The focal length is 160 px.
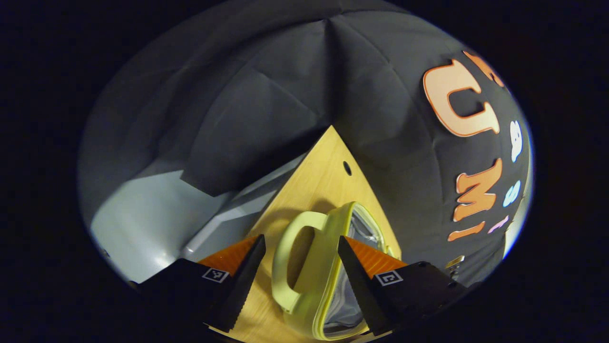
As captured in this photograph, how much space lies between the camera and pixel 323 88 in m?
0.451

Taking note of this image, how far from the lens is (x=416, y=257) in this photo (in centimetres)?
73.3

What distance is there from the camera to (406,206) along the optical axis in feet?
2.044

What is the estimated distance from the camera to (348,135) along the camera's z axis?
0.557 meters

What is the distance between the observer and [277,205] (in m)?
0.209

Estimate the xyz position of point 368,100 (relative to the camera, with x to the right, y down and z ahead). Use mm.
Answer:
(219, -293, 429)

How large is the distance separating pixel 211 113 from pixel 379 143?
0.641 meters

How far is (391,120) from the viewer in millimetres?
438

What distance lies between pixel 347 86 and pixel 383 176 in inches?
17.26

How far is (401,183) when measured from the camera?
568 mm

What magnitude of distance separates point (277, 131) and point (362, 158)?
0.367 metres

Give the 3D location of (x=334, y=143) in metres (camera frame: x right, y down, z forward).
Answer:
(0.103, -0.126, 0.501)

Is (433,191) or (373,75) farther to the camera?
(433,191)

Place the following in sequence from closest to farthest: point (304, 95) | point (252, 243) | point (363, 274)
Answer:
point (363, 274) → point (252, 243) → point (304, 95)

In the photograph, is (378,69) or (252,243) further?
(378,69)

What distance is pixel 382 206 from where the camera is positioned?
0.686 meters

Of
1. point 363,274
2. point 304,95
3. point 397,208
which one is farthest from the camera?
point 397,208

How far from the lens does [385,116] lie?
0.440 metres

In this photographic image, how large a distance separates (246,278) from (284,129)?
56.9 cm

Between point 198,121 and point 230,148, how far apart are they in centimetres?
19.6

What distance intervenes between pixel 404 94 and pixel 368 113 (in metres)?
0.164

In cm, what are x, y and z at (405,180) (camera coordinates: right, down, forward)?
(43.4, 2.5, 55.1)

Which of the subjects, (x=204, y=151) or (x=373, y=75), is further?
(x=204, y=151)
